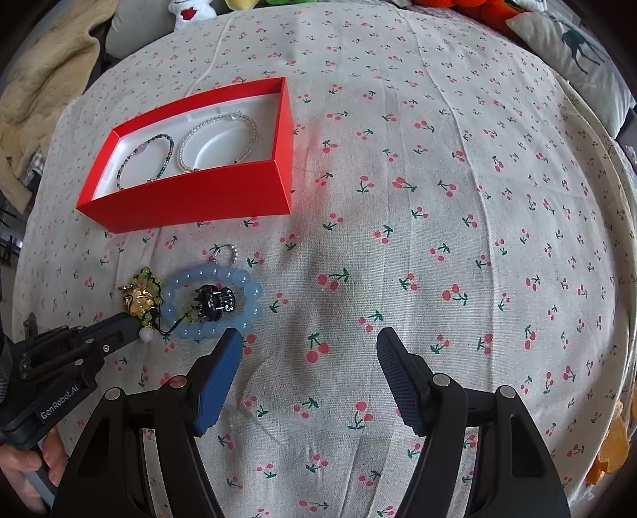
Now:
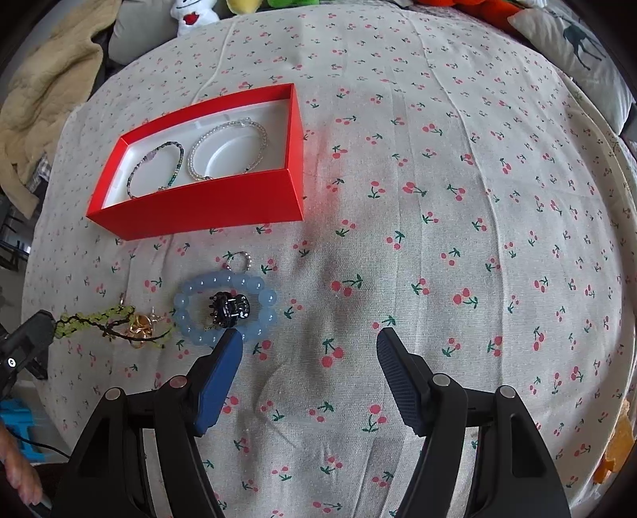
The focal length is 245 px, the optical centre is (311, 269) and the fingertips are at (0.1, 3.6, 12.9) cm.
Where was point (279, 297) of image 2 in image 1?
[264, 290]
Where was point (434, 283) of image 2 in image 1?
[422, 278]
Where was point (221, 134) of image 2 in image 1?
[211, 127]
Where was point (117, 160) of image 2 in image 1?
[109, 152]
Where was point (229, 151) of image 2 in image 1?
[219, 143]
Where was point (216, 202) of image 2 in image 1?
[204, 194]
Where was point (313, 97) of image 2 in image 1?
[305, 92]
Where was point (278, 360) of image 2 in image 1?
[263, 354]
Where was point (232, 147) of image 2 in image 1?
[222, 140]
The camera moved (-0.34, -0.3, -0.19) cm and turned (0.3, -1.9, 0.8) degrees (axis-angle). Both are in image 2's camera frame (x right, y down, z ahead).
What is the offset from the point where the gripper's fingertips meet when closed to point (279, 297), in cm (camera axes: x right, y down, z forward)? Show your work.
Same point in image 1: (264, 290)
Lens distortion: small
With the camera's turn undone = (264, 290) rotated by (-0.3, 1.9, -0.8) degrees = (273, 292)
Disparity in x = 273 − 279 = -6 px, too small to triangulate
Depth ≈ 15.6 cm
Right of the camera = (x − centre x) × depth / focal length = (279 − 311) × 15.6 / 245 = -2.0 cm
Down from the camera = (y − centre y) × depth / focal length = (297 − 269) × 15.6 / 245 = 1.8 cm
From the fingertips = (right, down, depth) − fingertips = (-2.0, 1.8, 15.6) − (0.1, 3.6, 12.9) = (-2.1, -1.8, 2.7) cm
Between the fingers? no
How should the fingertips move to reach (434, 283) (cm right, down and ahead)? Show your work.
Same point in image 1: (422, 278)
Lens distortion: small
With the camera's turn undone = (422, 278) rotated by (-0.3, 1.9, -0.8) degrees = (432, 278)
Disparity in y = 278 − 283 = -5 px, too small to triangulate
Depth ≈ 14.0 cm
Right of the camera ≈ 7.7 cm
Down from the camera ≈ 0.9 cm
From the fingertips = (right, down, depth) − fingertips = (7.7, 0.9, 14.0) − (0.1, 3.6, 12.9) = (7.6, -2.7, 1.1) cm
Between the fingers? no
